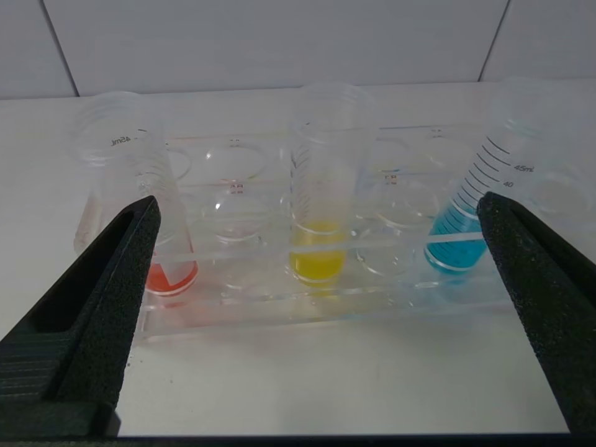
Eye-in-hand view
### Estimate how far from the lens the blue-pigment test tube near (459, 244) is.
1: 105 millimeters
2: 208 millimeters
2

### Along the camera's depth axis, how much farther is the red-orange tube near (169, 277) than the point at (114, 239)?
1: 103 millimeters
2: 50 millimeters
1

### depth check: the point at (207, 231) beyond the point at (557, 301)?
1: Yes
2: No
1

